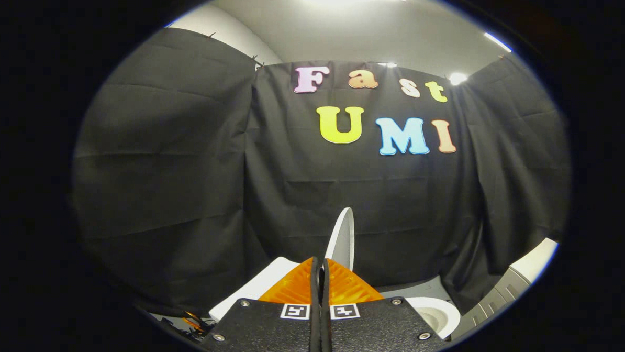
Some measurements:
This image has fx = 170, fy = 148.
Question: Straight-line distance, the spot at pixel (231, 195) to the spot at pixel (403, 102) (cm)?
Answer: 136.7

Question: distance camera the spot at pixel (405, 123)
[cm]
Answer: 102.0

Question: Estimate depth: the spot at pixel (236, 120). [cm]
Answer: 97.9

